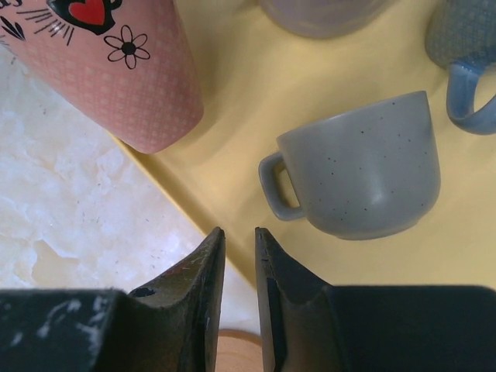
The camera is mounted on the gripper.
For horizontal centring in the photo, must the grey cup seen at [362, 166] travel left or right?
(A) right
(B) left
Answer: (B)
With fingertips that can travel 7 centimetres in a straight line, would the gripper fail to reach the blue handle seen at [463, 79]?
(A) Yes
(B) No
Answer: (A)
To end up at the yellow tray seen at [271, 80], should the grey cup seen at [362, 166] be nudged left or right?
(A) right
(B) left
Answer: (B)
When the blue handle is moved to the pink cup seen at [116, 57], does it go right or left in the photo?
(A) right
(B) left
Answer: (B)
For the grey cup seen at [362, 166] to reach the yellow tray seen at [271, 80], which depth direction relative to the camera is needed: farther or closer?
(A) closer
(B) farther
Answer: (B)
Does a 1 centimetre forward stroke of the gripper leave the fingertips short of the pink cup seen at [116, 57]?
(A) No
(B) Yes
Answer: (B)
